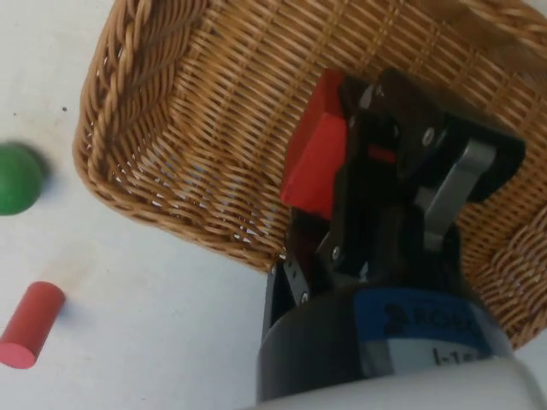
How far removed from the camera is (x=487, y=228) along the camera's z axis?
0.343 meters

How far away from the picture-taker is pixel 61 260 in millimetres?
388

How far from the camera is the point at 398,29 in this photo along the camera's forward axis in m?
0.270

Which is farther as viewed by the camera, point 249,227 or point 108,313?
point 108,313

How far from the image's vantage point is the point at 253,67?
0.928ft

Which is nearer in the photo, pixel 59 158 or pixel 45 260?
pixel 59 158

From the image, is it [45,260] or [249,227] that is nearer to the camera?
[249,227]

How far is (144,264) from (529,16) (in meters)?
0.290

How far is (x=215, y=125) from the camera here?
303 millimetres

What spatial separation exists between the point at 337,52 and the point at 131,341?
29.7cm

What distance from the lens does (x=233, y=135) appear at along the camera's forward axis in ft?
1.005

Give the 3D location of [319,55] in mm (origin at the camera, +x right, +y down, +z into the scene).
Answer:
(23, -84, 278)

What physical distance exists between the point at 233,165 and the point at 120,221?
102 mm

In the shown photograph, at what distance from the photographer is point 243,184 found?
0.313 metres

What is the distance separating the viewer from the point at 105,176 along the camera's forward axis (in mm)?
275

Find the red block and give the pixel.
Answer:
[315,163]

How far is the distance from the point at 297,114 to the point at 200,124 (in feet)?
0.187

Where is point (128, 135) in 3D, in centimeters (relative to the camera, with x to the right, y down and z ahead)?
(-7.8, -4.2, 27.7)
